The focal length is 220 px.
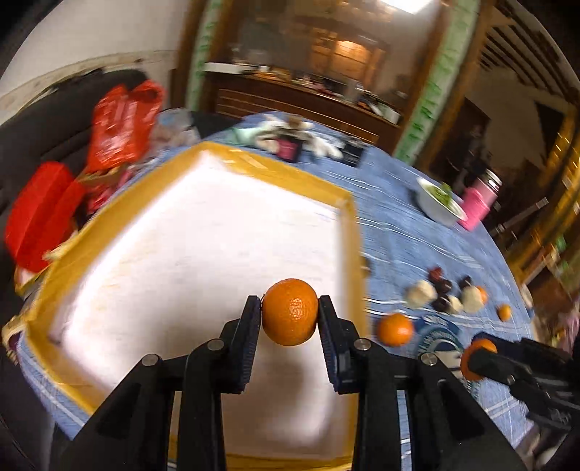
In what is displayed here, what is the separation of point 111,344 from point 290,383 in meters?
0.139

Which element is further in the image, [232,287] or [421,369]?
[232,287]

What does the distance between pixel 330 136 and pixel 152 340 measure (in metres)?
0.654

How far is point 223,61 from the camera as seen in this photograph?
100.1 centimetres

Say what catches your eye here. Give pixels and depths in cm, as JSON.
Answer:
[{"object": "orange mandarin", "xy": [290, 312], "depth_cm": 10.7}, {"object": "yellow-rimmed tray", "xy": [326, 188], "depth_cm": 30.3}]

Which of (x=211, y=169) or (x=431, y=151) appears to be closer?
(x=211, y=169)

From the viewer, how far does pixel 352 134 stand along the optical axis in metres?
1.133

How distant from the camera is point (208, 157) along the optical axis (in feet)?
0.952

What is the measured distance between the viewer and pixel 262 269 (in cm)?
21.2

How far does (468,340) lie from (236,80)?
57.23 inches

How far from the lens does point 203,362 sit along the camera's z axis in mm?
68

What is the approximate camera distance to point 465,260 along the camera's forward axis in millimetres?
364

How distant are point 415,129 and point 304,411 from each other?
1559 mm

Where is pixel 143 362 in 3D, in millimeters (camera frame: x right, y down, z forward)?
(-56, 45, 63)

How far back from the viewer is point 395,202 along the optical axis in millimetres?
417

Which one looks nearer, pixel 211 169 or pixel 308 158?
pixel 211 169

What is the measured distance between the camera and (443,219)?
1.353 feet

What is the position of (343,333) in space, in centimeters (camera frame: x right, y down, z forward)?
(2.3, 3.9, 8.8)
